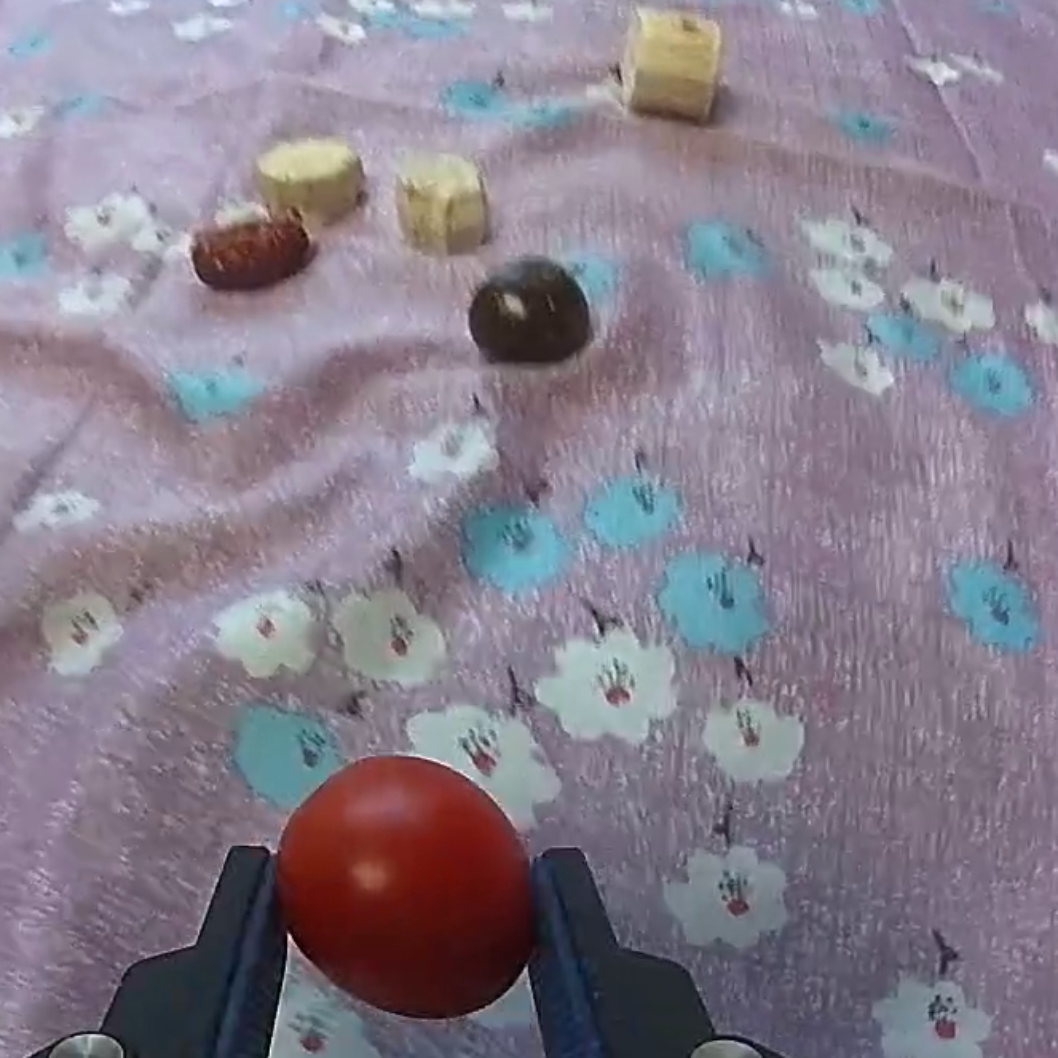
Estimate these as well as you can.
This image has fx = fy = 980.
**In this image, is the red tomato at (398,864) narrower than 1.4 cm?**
No.

